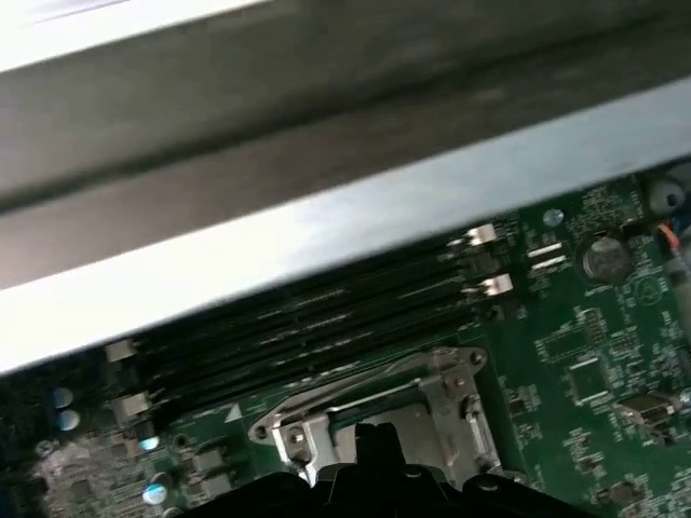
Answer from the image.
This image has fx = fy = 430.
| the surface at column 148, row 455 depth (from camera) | 17.1 centimeters |
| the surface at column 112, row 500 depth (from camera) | 16.9 centimeters |
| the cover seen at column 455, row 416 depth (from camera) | 17.3 centimeters |
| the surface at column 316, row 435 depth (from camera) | 16.8 centimeters |
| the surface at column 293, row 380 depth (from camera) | 17.4 centimeters |
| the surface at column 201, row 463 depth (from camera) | 16.6 centimeters |
